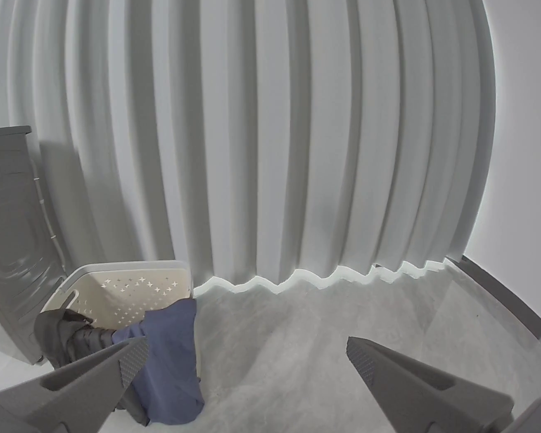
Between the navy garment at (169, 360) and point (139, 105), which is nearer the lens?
navy garment at (169, 360)
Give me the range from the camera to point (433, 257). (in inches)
45.1
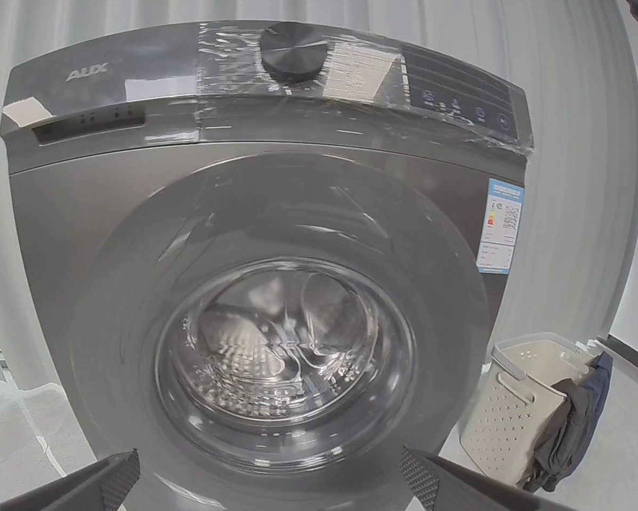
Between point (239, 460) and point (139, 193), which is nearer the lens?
point (139, 193)
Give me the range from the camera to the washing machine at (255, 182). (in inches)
8.6
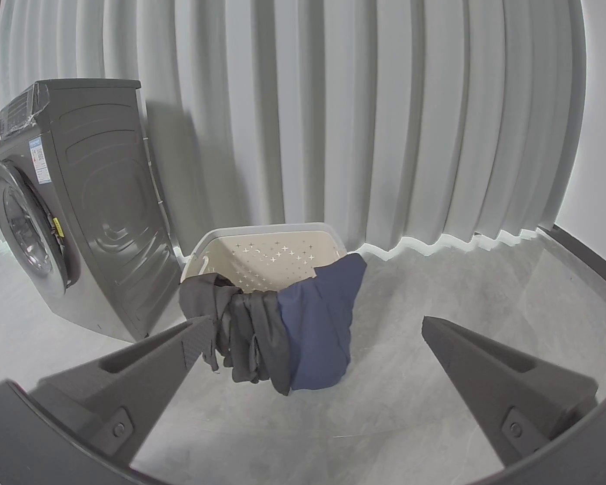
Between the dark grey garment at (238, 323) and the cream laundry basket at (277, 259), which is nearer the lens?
dark grey garment
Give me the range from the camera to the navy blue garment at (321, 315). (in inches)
17.9
